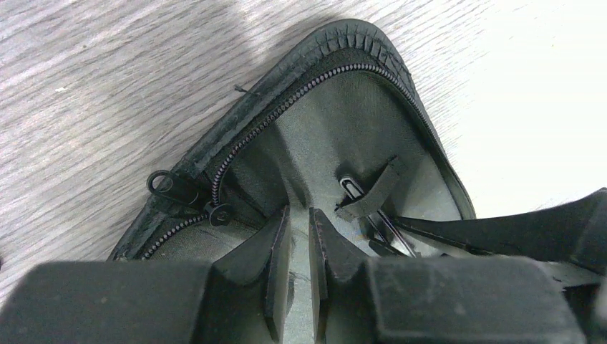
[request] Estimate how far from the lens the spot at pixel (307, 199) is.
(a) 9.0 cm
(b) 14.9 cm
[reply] (b) 14.9 cm
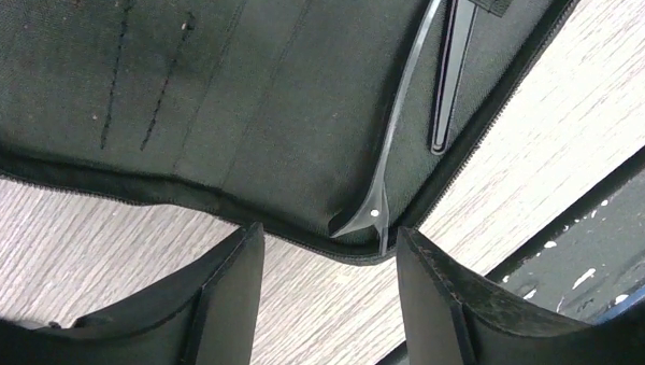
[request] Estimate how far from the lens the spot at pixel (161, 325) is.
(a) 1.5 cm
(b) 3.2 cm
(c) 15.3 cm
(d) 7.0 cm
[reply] (d) 7.0 cm
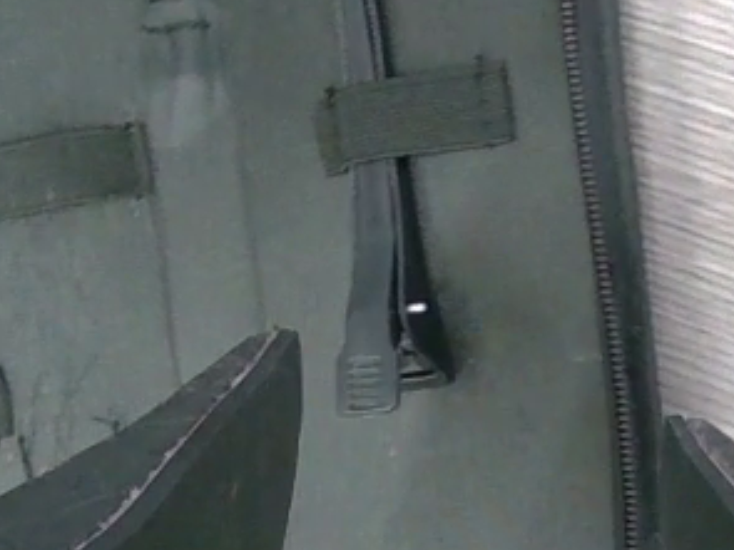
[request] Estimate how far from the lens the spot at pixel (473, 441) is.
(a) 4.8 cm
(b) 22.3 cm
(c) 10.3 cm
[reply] (b) 22.3 cm
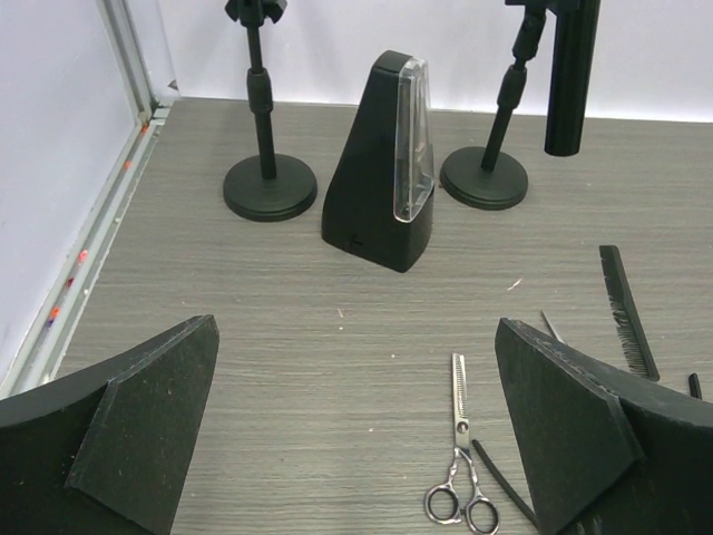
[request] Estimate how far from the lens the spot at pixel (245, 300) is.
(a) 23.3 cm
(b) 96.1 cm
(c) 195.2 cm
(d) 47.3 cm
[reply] (d) 47.3 cm
